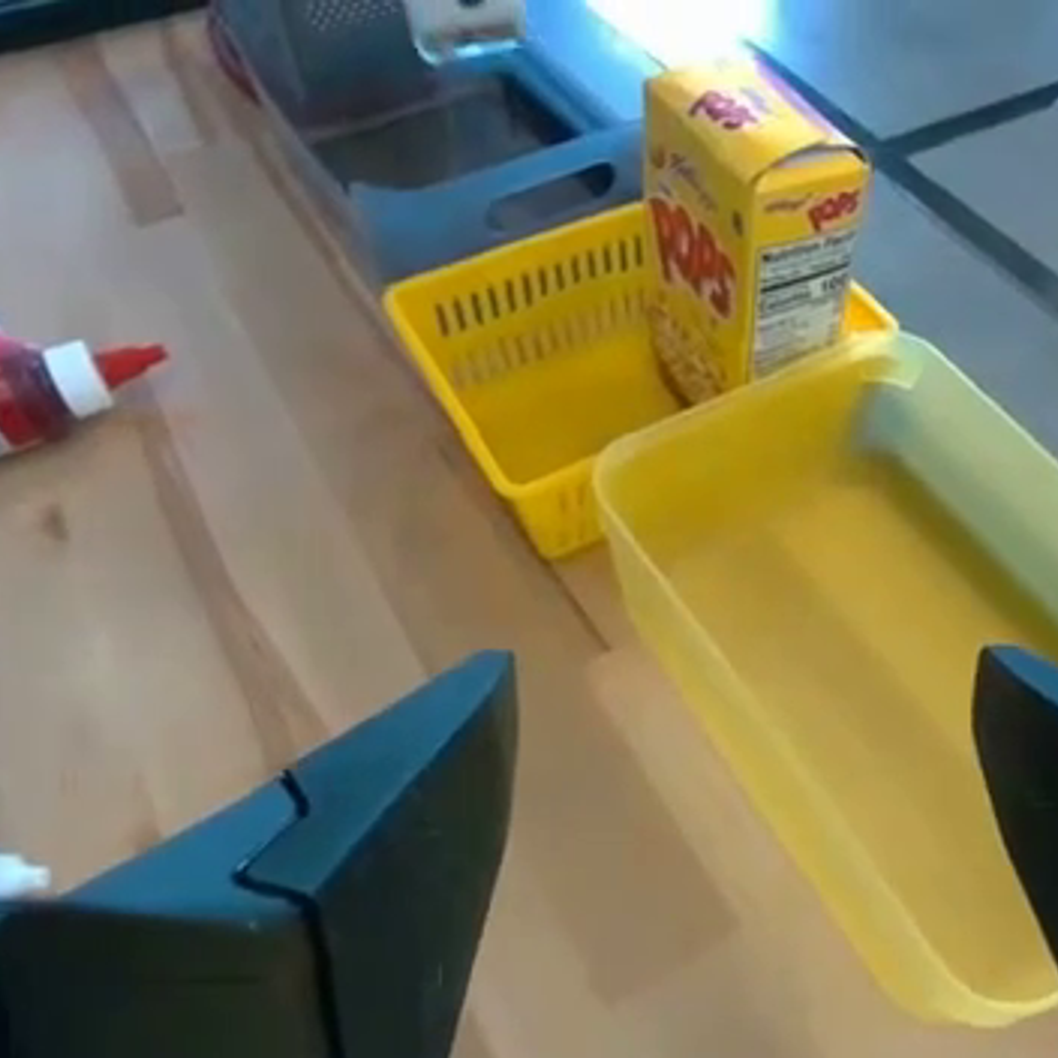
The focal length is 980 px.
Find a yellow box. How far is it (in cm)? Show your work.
Pixel: (752, 223)
Endpoints: (757, 64), (757, 377)
Size in the image = 377 − 64 = 313 px
True size ≈ 9.7 cm
Depth = focal length × true size / size in the image = 980 × 9.7 / 313 = 30.4 cm
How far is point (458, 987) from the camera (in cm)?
8.5
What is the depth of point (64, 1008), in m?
0.037
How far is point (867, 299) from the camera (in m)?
0.350
